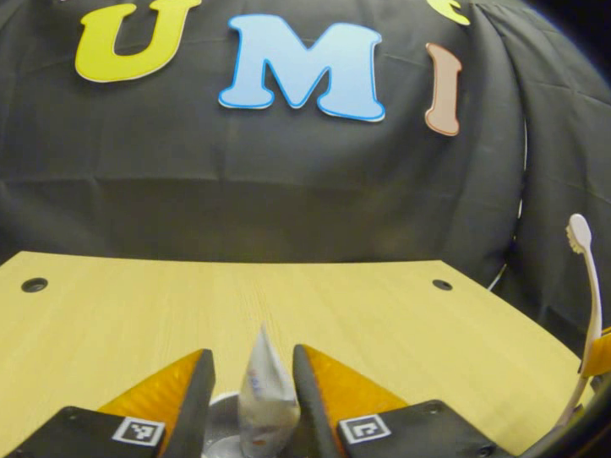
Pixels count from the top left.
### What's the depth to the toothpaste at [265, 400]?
9.5 cm

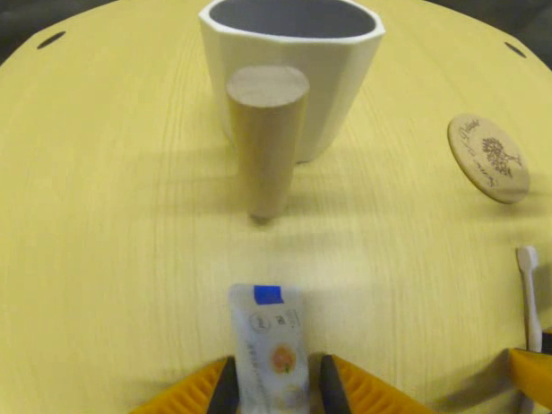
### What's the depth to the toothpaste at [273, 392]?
10.2 cm

